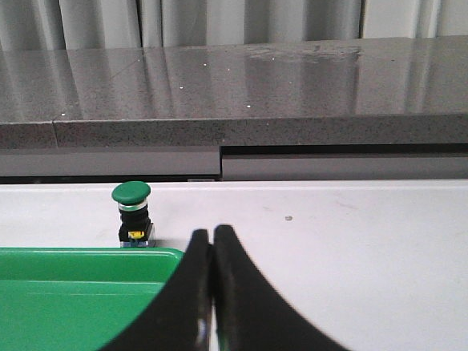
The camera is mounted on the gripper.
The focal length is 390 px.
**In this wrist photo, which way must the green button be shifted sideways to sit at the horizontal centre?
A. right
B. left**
A

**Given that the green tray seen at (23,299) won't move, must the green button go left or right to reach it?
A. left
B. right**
A

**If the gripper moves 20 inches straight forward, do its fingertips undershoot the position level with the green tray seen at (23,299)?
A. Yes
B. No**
B

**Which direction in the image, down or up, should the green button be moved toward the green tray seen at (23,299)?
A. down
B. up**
A

